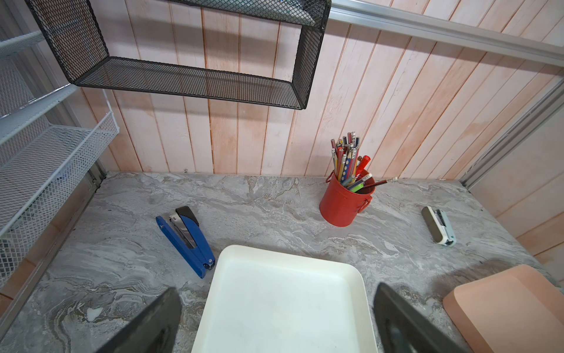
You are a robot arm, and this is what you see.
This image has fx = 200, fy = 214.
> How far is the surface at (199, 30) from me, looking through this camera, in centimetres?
36.0 cm
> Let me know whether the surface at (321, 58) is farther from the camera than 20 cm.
yes
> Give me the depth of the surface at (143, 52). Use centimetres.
36.9 cm
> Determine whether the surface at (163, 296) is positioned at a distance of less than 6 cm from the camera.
no
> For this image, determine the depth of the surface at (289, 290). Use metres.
0.364 m
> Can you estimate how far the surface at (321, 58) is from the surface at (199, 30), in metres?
0.244 m
